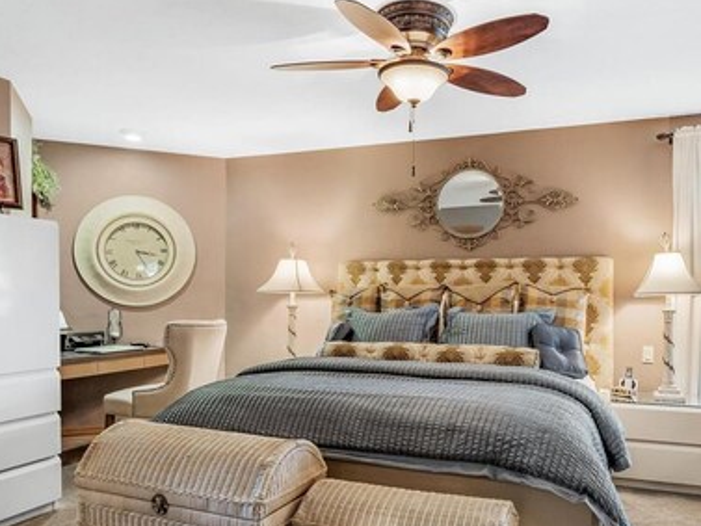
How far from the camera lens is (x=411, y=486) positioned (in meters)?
2.16

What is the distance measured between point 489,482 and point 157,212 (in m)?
4.07

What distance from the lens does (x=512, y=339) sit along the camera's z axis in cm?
346

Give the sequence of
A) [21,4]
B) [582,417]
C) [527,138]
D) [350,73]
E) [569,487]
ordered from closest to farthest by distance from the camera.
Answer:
1. [569,487]
2. [582,417]
3. [21,4]
4. [350,73]
5. [527,138]

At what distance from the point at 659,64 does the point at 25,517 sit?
13.7 ft

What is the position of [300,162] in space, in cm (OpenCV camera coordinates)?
(-42, -87, 524)

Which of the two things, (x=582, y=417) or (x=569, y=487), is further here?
(x=582, y=417)

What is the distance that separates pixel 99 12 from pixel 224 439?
2011 mm

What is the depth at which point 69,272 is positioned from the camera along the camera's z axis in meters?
4.92

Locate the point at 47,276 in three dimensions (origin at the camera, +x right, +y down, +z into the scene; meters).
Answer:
(-1.61, 0.09, 3.26)

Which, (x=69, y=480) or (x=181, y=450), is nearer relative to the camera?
(x=181, y=450)

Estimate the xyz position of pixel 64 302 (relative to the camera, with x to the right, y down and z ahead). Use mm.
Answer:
(-2290, 338, 4869)

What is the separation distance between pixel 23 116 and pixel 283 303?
2346 millimetres

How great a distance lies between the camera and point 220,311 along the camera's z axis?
5.48 meters

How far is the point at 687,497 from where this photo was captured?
3151 millimetres

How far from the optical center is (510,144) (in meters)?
4.43

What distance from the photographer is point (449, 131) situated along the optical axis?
4.47m

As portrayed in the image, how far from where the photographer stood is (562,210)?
423 cm

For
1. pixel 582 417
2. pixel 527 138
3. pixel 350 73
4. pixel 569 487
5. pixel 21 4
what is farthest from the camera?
pixel 527 138

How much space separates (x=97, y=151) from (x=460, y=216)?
305cm

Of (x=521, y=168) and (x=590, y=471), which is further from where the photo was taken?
(x=521, y=168)

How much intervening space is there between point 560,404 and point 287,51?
225 centimetres

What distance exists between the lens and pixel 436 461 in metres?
2.06
